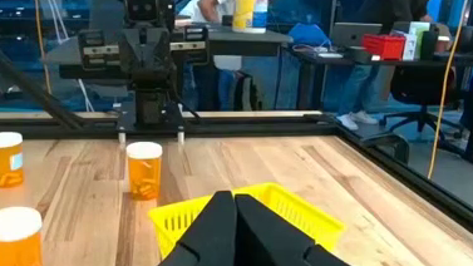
Tell me the sideways distance I'd have to cover to line up with the basket at (175,216). [cm] -> 3.6 cm left
